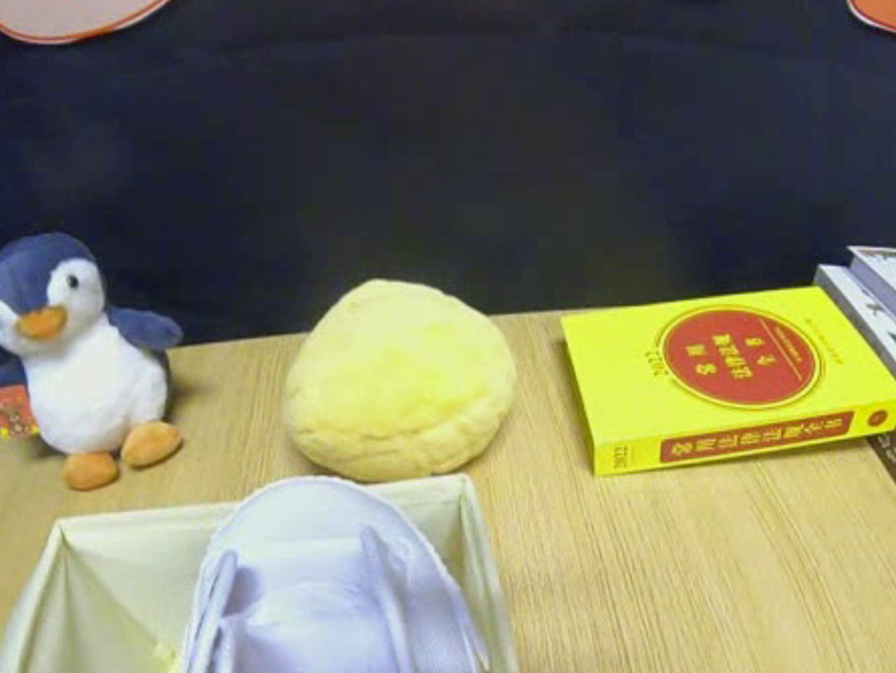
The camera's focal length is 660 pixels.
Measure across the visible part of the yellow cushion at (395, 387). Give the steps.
Actual span ≈ 15.6 cm
Opposite edges: (306, 339), (494, 441)
Apparent span = √((494 - 306)² + (441 - 339)²) = 214 px
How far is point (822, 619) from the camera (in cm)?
35.8
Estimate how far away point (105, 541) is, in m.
0.284
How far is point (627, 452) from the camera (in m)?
0.456
